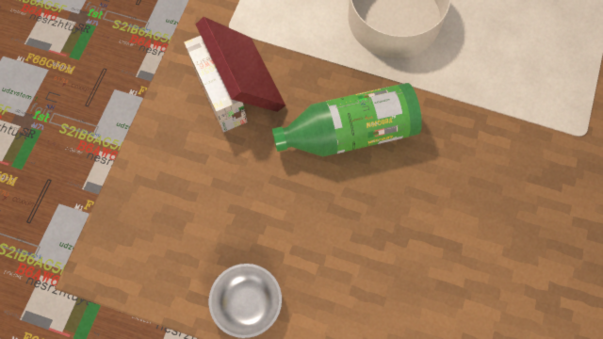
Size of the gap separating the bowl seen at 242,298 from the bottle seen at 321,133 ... 5.7 inches
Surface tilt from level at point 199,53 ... 0°
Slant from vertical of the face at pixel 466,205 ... 90°
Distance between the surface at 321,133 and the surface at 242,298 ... 8.7 inches
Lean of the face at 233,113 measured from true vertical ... 0°
